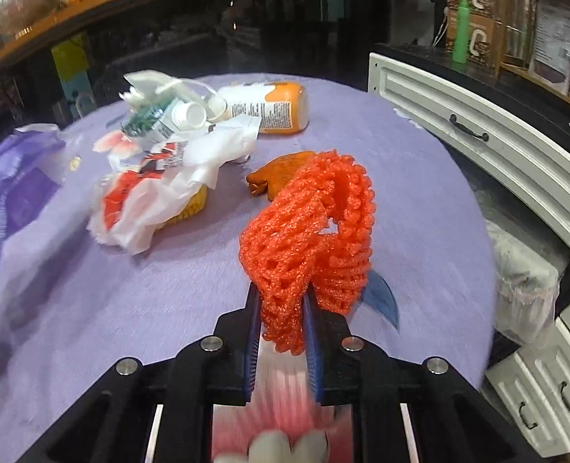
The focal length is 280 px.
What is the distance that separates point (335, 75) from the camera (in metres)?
1.36

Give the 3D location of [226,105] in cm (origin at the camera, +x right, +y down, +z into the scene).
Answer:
(-6.5, -14.0, 28.6)

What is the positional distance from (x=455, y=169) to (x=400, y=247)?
0.458 ft

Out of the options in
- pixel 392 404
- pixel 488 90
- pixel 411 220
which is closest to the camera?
pixel 392 404

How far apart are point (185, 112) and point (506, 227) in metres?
0.68

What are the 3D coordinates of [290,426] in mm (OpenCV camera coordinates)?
(3, 99, 117)

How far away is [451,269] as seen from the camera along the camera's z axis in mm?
173

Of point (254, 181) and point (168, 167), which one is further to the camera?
point (254, 181)

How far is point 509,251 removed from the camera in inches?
18.07

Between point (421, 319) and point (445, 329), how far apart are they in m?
0.02

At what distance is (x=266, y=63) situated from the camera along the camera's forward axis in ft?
4.55

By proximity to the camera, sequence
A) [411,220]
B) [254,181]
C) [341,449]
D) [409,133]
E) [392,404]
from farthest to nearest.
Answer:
1. [409,133]
2. [254,181]
3. [411,220]
4. [341,449]
5. [392,404]

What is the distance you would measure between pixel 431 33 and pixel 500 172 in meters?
0.77

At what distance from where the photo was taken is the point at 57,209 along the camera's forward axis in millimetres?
256

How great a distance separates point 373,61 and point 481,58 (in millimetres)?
349

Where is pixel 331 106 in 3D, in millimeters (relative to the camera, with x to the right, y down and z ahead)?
(68, -178, 368)

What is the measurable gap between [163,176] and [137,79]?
18.4 centimetres

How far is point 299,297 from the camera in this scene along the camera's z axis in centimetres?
10.6

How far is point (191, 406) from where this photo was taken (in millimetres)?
53

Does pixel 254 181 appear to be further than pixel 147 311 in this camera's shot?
Yes

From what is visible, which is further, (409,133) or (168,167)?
(409,133)

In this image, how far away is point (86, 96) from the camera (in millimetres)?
679

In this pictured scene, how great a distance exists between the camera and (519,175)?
40.7 cm
